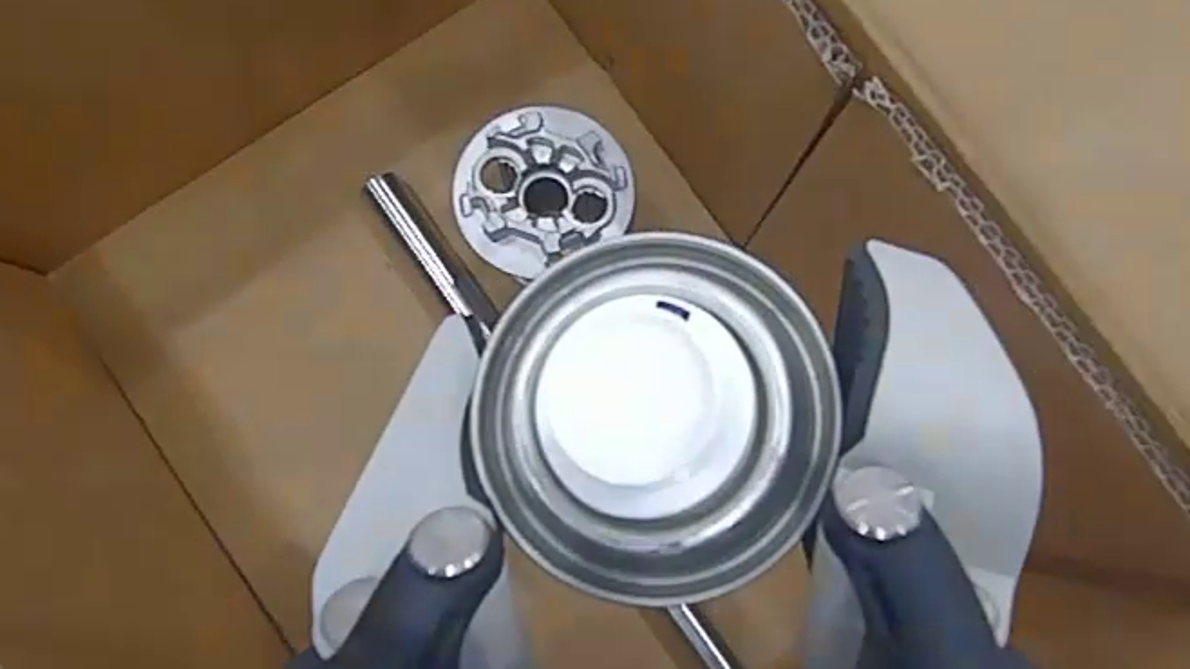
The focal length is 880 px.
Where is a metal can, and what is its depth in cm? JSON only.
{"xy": [657, 395], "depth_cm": 9.0}
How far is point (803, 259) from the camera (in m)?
0.291
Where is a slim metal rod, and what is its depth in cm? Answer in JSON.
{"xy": [384, 188], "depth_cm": 32.6}
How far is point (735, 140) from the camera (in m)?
0.280
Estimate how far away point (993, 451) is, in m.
0.095
